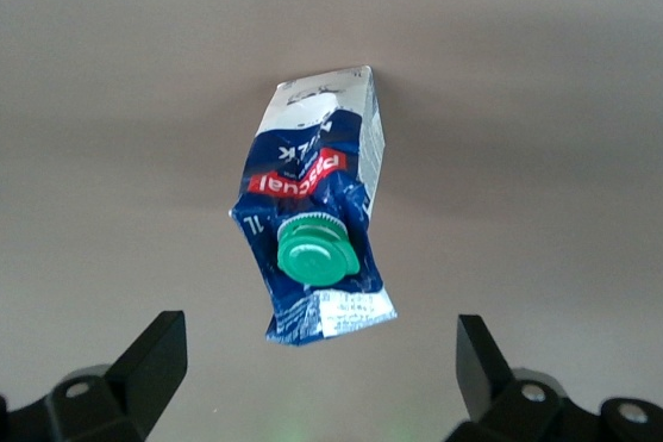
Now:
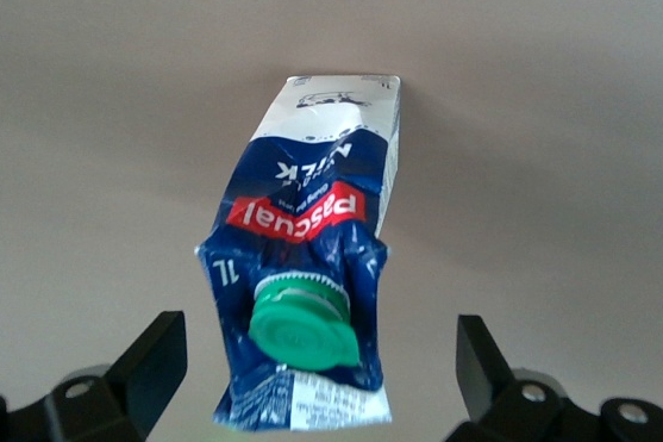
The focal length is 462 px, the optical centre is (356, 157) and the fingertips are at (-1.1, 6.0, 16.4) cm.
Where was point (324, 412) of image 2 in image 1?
[346, 318]
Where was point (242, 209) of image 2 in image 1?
[257, 181]
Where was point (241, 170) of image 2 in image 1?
[252, 158]
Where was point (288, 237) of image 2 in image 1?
[295, 195]
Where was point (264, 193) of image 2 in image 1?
[272, 169]
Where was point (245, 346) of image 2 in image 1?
[278, 276]
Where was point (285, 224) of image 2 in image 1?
[291, 187]
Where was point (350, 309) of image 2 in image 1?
[347, 232]
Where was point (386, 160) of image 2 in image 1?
[361, 129]
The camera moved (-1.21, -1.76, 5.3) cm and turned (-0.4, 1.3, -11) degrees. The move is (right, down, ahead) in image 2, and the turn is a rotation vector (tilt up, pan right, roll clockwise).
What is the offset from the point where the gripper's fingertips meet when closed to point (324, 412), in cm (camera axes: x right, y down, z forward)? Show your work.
Match in image 1: (346, 318)
Lens distortion: small
With the camera's turn undone = (346, 318) rotated by (0.4, -1.3, 11) degrees = (305, 309)
Disparity in y = 309 − 412 = -103 px
Pixels from centre = 309 − 157 = 152 px
Depth = (focal length × move down − pixels from centre × move ahead) ÷ disparity = (462 × (-1.76) − 152 × 5.3) ÷ (-103) = (-813.12 − 805.6) ÷ (-103) = -1618.72 ÷ (-103) = 15.7 cm
Right of the camera = (x − centre x) × depth ÷ focal length = (324 − 356) × 15.7 ÷ 462 = -1.1 cm
Down from the camera = (y − centre y) × depth ÷ focal length = (412 − 157) × 15.7 ÷ 462 = 8.7 cm
Offset = (right, down, depth) − fingertips = (-1.1, 8.7, 15.7) − (-1.1, 6.0, 16.4) = (0.0, 2.7, -0.7) cm
Between the fingers? no
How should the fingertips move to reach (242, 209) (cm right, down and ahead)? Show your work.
Match in image 1: (257, 181)
Lens distortion: small
With the camera's turn undone = (257, 181) rotated by (0.4, -1.3, 11) degrees = (244, 157)
Disparity in y = 157 − 209 = -52 px
Pixels from centre = 157 − 157 = 0 px
Depth = (focal length × move down − pixels from centre × move ahead) ÷ disparity = (462 × (-1.76) − 0 × 5.3) ÷ (-52) = (-813.12 − 0) ÷ (-52) = -813.12 ÷ (-52) = 15.6 cm
Right of the camera = (x − centre x) × depth ÷ focal length = (242 − 356) × 15.6 ÷ 462 = -3.8 cm
Down from the camera = (y − centre y) × depth ÷ focal length = (209 − 157) × 15.6 ÷ 462 = 1.8 cm
Offset = (right, down, depth) − fingertips = (-3.8, 1.8, 15.6) − (-1.1, 6.0, 16.4) = (-2.7, -4.2, -0.8) cm
Between the fingers? no
